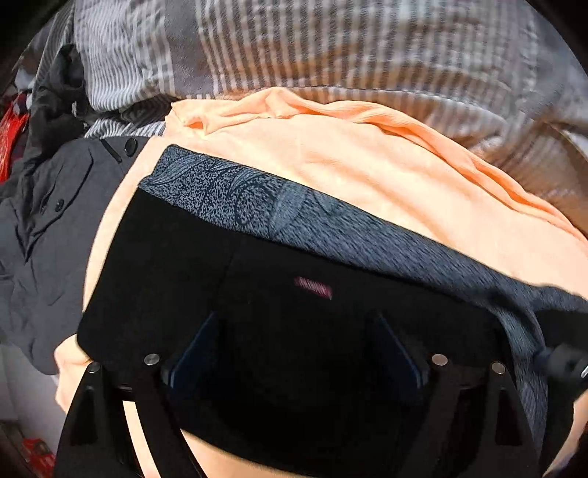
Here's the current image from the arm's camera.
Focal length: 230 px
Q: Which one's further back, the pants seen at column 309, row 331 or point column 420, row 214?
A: point column 420, row 214
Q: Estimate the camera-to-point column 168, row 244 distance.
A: around 13.5 cm
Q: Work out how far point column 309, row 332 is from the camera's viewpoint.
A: around 11.7 cm
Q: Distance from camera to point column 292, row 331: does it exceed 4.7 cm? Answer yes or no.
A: yes
